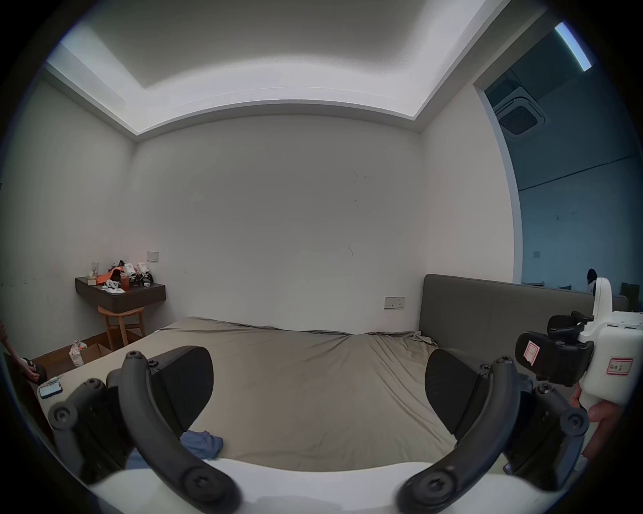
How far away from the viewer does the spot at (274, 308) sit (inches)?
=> 55.1 inches.
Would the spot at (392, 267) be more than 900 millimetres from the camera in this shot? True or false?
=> True.
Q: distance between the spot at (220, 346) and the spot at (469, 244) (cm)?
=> 168.9 centimetres.
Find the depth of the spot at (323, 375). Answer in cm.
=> 82.9 centimetres.
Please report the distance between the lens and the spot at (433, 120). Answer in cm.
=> 123.1 centimetres.
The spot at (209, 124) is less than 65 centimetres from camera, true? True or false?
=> False.
